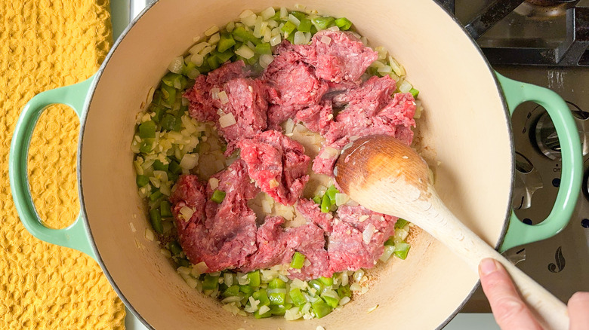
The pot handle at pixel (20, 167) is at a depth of 0.371m.
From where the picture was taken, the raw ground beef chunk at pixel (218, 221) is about 0.453m away.
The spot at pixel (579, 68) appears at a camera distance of 0.482m.
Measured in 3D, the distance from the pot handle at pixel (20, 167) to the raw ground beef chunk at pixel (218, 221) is 0.146m.
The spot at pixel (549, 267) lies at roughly 0.479m from the camera.
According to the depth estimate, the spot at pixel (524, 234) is 0.393m from the camera.
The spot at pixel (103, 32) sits 0.444m from the camera.
